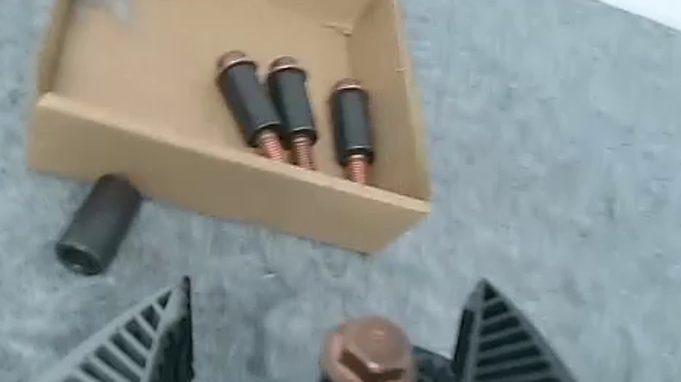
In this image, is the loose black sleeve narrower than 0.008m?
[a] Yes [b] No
[b]
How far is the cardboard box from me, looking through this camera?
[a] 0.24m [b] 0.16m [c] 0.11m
[a]
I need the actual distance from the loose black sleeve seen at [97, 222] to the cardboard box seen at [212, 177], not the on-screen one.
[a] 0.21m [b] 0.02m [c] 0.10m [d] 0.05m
[d]
